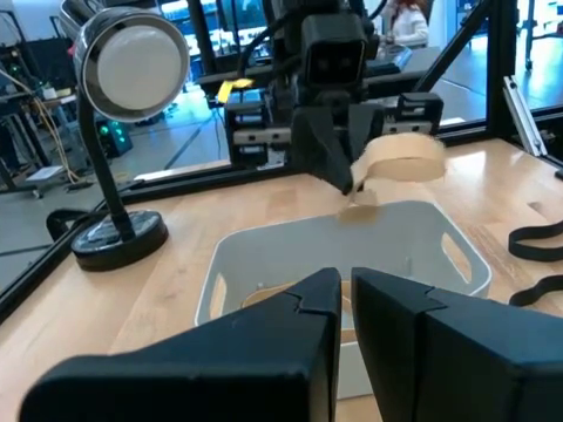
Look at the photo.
Prompt: Quick one: depth of the spot at pixel [455, 50]?
Options: 61.6 centimetres | 41.1 centimetres
Response: 61.6 centimetres

Prompt: Give me the depth of the spot at pixel [435, 69].
Options: 44.2 centimetres | 63.2 centimetres
Response: 63.2 centimetres

Prompt: Quick sanity check: the spot at pixel [99, 304] more than 80 centimetres out from the camera?
Options: Yes | No
Response: No

Prompt: Is the spot at pixel [46, 69] further away from the camera than the spot at pixel [340, 261]?
Options: Yes | No
Response: Yes

Prompt: Say whether the spot at pixel [228, 298] sits closer to the lens than the spot at pixel [388, 74] does.
Options: No | Yes
Response: Yes

